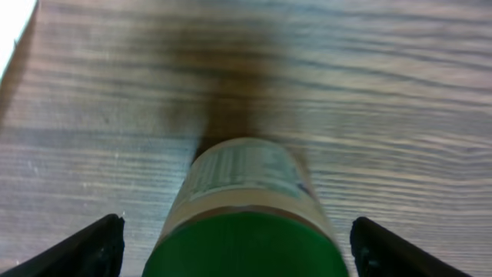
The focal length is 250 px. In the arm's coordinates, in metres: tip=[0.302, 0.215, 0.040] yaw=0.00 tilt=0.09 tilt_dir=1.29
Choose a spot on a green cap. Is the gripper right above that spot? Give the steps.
Green cap: pixel (250, 243)
Spot straight below the gripper: (242, 174)
Offset right in the image ~ 0.001 m
Offset up in the image ~ 0.021 m, after correcting for the viewing angle (in raw pixels, the point is below the landing spot)
Image right, in the arm's axes = (cos(yaw), sin(yaw)) = (cos(0.00), sin(0.00)) = (1.000, 0.000)
Image up, in the arm's axes = (-sin(yaw), cos(yaw)) = (0.000, 1.000)
Move = offset right * image right + offset up * image up = 0.001 * (1.000, 0.000) + 0.021 * (0.000, 1.000) = (0.001, 0.021) m
New position = tip + move = (0.302, 0.215) + (0.001, 0.021) = (0.303, 0.236) m
Distance to move = sqrt(0.001**2 + 0.021**2) = 0.021 m
Lined up (within 0.02 m)? 0.021 >= 0.02, so no
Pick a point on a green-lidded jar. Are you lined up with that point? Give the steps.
Green-lidded jar: pixel (247, 228)
Spot straight below the gripper: (242, 174)
Offset right in the image ~ 0.001 m
Offset up in the image ~ 0.023 m, after correcting for the viewing angle (in raw pixels, the point is below the landing spot)
Image right, in the arm's axes = (cos(yaw), sin(yaw)) = (cos(0.00), sin(0.00)) = (1.000, 0.000)
Image up, in the arm's axes = (-sin(yaw), cos(yaw)) = (0.000, 1.000)
Move = offset right * image right + offset up * image up = 0.001 * (1.000, 0.000) + 0.023 * (0.000, 1.000) = (0.001, 0.023) m
New position = tip + move = (0.302, 0.215) + (0.001, 0.023) = (0.303, 0.238) m
Distance to move = sqrt(0.001**2 + 0.023**2) = 0.023 m
Lined up (within 0.02 m)? 0.023 >= 0.02, so no
